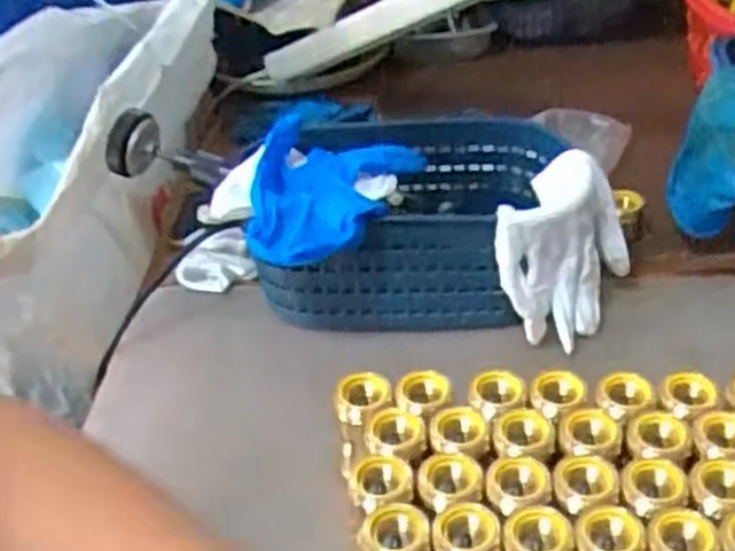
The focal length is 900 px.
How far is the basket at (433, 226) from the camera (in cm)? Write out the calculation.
Opposite edges: (298, 146), (568, 146)
Real size ≈ 19.3 cm
Size in pixels = 568 - 298 = 270 px
Distance = focal length · real size / size in pixels = 900 · 19.3 / 270 = 64.3 cm
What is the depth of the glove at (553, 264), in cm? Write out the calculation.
Opposite edges: (569, 148), (569, 354)
Real size ≈ 13.6 cm
Size in pixels = 354 - 148 = 206 px
Distance = focal length · real size / size in pixels = 900 · 13.6 / 206 = 59.4 cm
